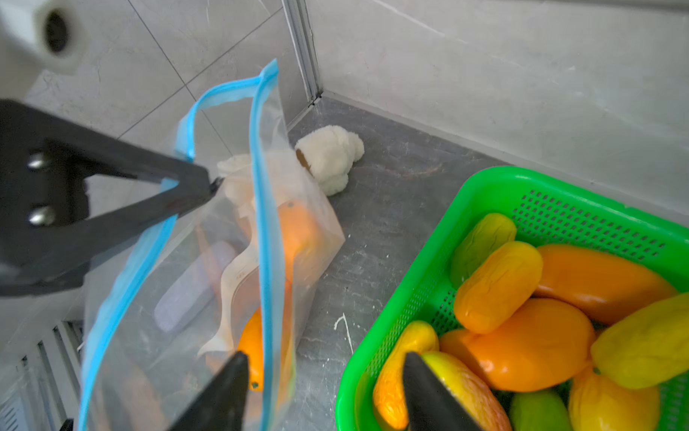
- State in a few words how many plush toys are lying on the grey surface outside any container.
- One plush toy
- What's the length of the vector from the spot at pixel (616,221) to the green basket located at (403,316), in cm? Roughly is fine.
- The actual distance between the spot at pixel (616,221) and the green basket located at (403,316) is close to 25 cm.
- How far away from the viewer does the green basket located at (403,316) sit, in cm? Roughly is fine.
- From where the picture was taken, the green basket located at (403,316) is about 30 cm away.
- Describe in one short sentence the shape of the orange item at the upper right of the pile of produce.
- It is long and rounded, tapering toward its end.
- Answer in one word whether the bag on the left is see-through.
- Yes
